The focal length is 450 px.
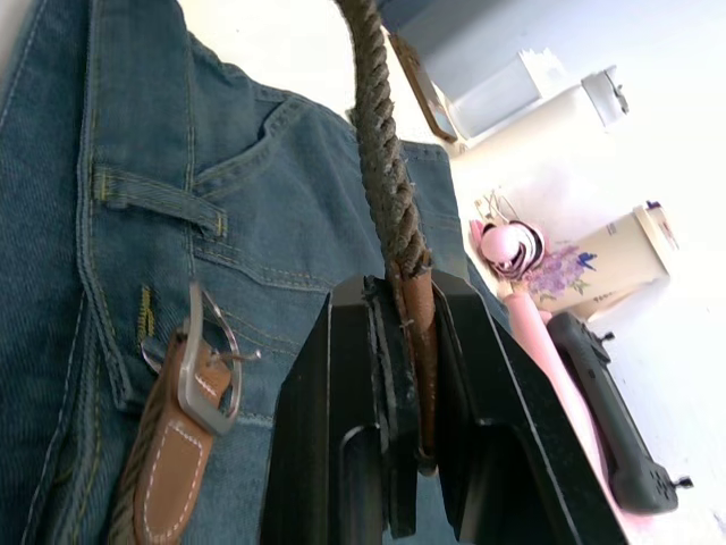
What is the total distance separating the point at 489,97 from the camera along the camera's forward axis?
74.0 cm

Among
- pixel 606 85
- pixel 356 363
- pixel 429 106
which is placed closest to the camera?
pixel 356 363

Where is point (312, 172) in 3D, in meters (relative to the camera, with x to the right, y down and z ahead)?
(-0.037, -0.067, 0.311)

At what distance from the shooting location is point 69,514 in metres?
0.111

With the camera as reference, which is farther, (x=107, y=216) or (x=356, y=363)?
(x=107, y=216)

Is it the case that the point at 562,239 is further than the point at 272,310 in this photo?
Yes

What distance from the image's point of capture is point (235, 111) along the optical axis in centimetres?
26.8

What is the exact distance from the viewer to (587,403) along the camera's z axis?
1.711 feet

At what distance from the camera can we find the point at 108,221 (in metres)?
0.162

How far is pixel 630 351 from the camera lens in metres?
0.599

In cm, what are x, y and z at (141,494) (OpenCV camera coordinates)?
(-5.9, 6.0, 11.7)

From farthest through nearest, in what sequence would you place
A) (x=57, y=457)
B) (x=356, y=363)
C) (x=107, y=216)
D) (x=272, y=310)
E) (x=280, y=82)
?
(x=280, y=82)
(x=272, y=310)
(x=107, y=216)
(x=57, y=457)
(x=356, y=363)

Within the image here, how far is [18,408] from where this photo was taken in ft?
0.396

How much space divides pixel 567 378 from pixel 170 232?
487 millimetres

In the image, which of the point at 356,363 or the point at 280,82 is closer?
the point at 356,363

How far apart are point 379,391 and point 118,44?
0.210 metres

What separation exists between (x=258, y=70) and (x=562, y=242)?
1.775 feet

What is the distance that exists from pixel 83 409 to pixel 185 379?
2.9cm

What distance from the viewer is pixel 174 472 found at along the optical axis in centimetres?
12.5

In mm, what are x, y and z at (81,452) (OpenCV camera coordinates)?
(-77, 50, 120)

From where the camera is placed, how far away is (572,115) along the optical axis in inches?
21.37

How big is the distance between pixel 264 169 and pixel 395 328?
0.217 m

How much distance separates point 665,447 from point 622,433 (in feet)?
0.369
